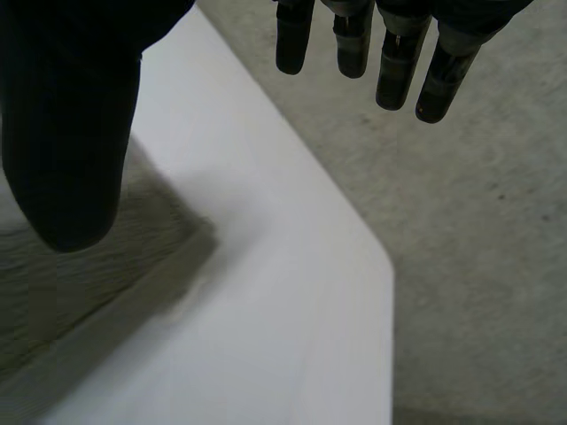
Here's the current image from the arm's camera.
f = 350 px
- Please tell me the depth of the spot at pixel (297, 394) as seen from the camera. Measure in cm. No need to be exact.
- 27 centimeters.
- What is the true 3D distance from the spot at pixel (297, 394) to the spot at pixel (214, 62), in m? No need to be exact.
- 0.46 meters.
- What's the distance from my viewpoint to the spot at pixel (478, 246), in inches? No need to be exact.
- 24 inches.
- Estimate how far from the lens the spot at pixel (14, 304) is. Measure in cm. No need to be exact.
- 16 centimeters.
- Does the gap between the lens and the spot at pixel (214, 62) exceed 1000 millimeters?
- No.
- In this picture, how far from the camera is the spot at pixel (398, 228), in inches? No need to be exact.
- 25 inches.
